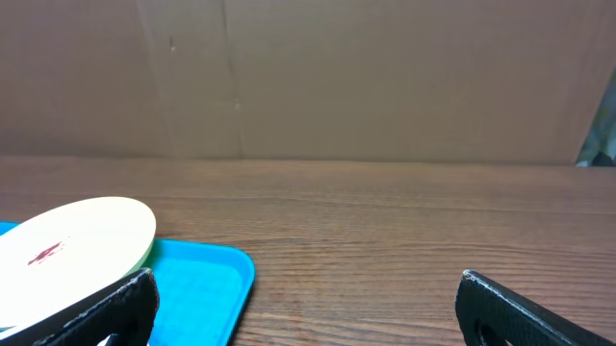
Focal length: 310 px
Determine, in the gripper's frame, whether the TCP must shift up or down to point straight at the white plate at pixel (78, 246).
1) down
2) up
1
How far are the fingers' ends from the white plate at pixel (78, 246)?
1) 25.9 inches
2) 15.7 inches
2
